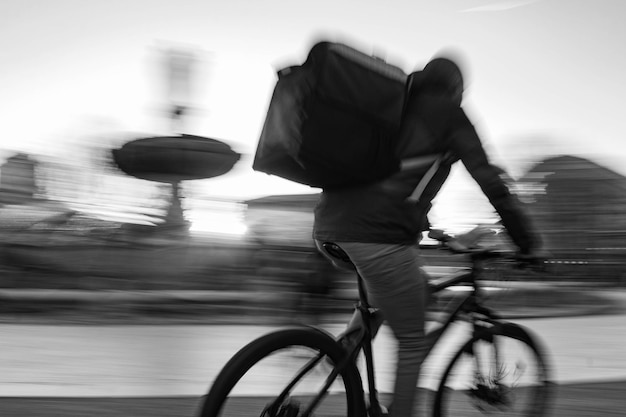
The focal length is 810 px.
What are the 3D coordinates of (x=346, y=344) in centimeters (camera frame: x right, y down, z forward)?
(13, 53, 316)

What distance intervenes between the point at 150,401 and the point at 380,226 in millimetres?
2927

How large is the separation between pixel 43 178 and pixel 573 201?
43388 millimetres

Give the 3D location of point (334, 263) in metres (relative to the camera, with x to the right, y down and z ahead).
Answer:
(0.09, 0.22, 3.23)

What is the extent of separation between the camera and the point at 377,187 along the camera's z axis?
2936 mm

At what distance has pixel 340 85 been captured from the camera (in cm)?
272

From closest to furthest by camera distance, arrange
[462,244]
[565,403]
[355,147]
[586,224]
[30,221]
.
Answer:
1. [355,147]
2. [462,244]
3. [565,403]
4. [30,221]
5. [586,224]

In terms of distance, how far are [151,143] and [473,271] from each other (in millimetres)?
11710

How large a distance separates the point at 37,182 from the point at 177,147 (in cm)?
495

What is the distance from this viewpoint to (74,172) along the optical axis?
17.0m

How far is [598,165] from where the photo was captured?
60.3 meters

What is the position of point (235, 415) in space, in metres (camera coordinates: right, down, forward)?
(-0.27, 0.72, 2.83)

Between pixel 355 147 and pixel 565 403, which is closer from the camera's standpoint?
pixel 355 147

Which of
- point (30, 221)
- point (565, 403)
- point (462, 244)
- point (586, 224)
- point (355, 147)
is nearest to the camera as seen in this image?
point (355, 147)

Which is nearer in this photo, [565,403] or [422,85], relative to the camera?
[422,85]

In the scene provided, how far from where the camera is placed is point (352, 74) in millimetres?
2727

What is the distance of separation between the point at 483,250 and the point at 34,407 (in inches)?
121

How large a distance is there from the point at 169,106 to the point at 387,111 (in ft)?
44.0

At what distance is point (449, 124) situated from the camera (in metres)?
2.87

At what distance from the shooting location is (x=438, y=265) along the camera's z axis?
18.5m

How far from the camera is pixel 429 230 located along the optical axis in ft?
11.1

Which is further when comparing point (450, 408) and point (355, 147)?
point (450, 408)

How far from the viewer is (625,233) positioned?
2094 inches
